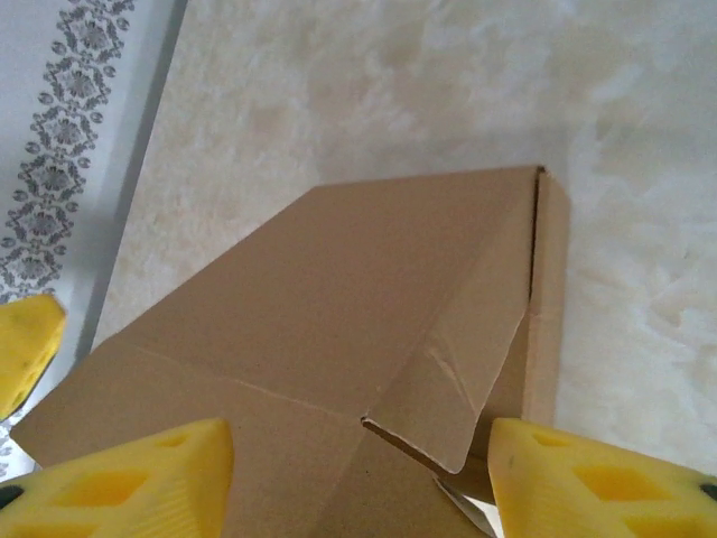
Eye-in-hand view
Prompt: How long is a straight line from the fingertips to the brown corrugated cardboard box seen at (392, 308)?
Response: 59 mm

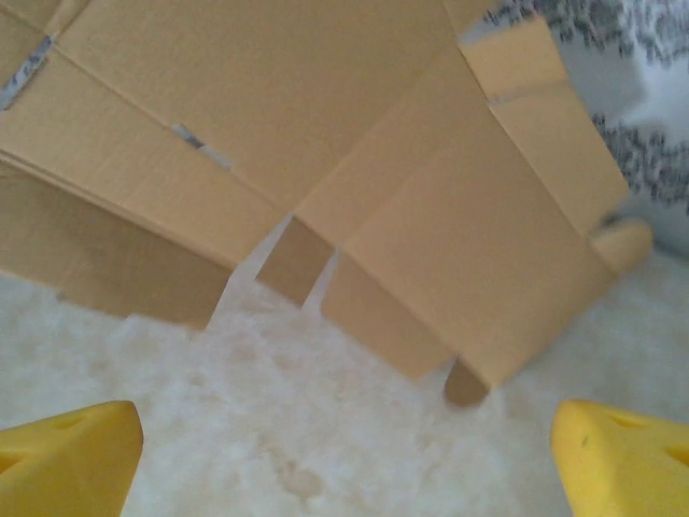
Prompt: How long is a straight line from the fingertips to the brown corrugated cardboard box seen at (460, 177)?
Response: 235 mm

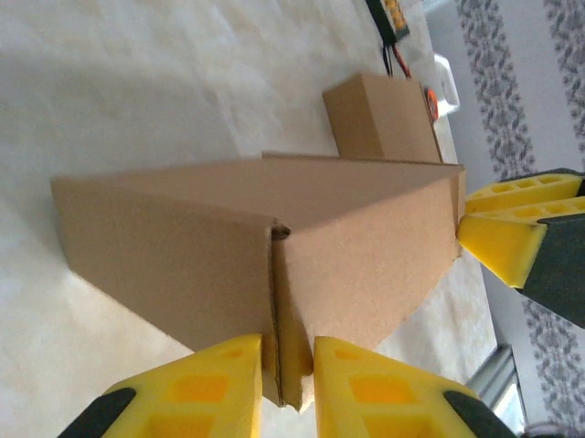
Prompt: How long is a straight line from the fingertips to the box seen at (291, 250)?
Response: 28 mm

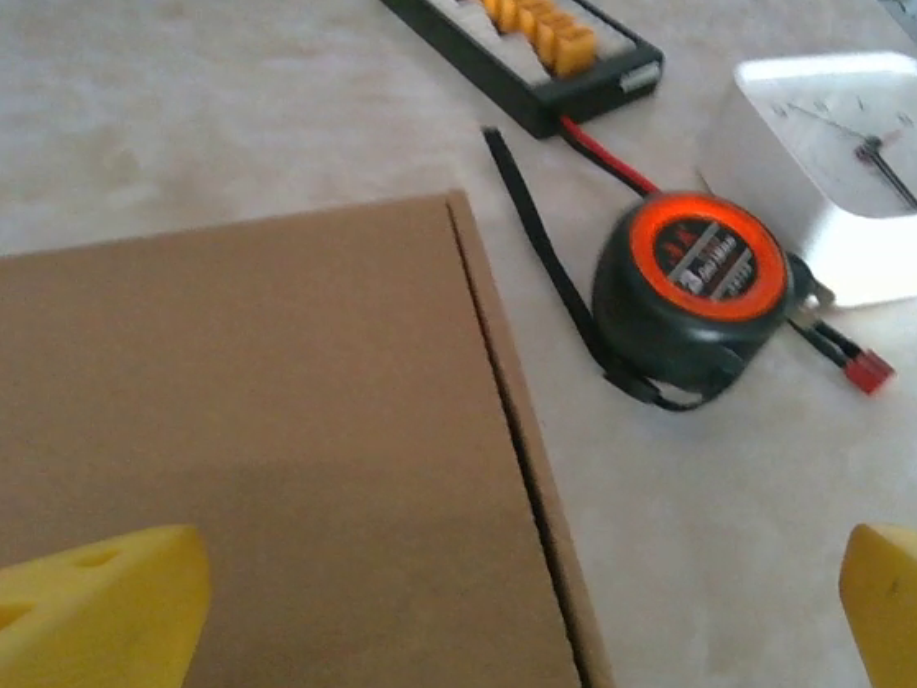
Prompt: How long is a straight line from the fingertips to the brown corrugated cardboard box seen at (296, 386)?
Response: 65 mm

